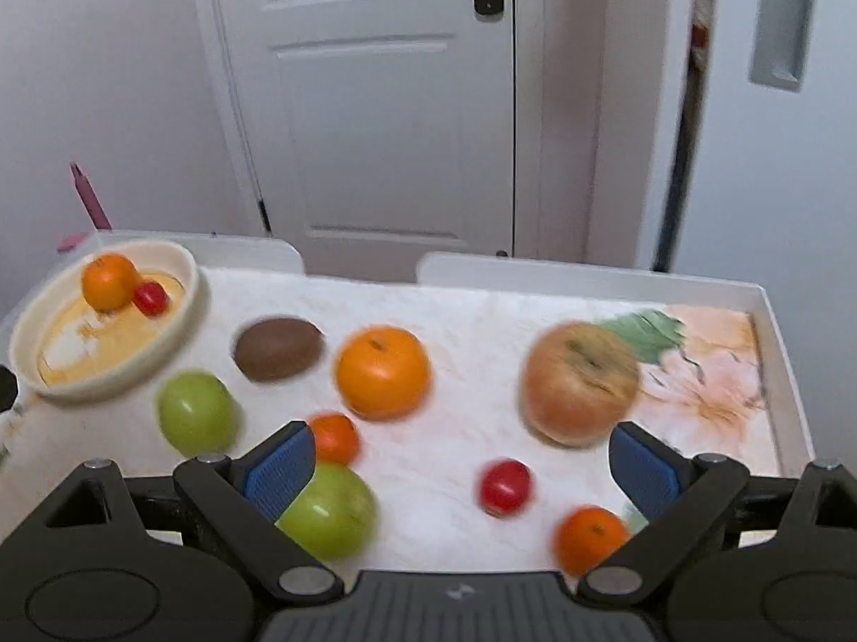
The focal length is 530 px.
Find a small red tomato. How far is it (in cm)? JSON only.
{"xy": [507, 483], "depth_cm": 26.7}
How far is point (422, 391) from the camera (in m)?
0.32
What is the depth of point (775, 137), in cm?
35.3
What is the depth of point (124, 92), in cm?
95.0
